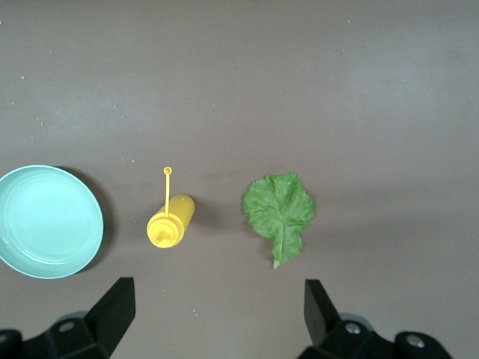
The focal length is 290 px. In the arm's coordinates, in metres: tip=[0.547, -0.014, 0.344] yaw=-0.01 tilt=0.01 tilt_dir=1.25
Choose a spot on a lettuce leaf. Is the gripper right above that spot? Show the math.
Lettuce leaf: at (278, 207)
Where the gripper would land: (232, 194)
Error right in the picture ~ 0.078 m
Error up in the picture ~ -0.022 m
Picture right, in the arm's axes = (cos(yaw), sin(yaw)) = (cos(-0.01), sin(-0.01)) = (1.000, -0.010)
Picture up, in the arm's axes = (-sin(yaw), cos(yaw)) = (0.010, 1.000)
Move = error right * picture right + error up * picture up = 0.078 * (1.000, -0.010) + (-0.022) * (0.010, 1.000) = (0.078, -0.023) m
New position = tip + move = (0.547, -0.014) + (0.078, -0.023) = (0.625, -0.037) m
Distance to move = sqrt(0.078**2 + (-0.023)**2) = 0.081 m
Lined up (within 0.02 m)? 0.081 >= 0.02, so no
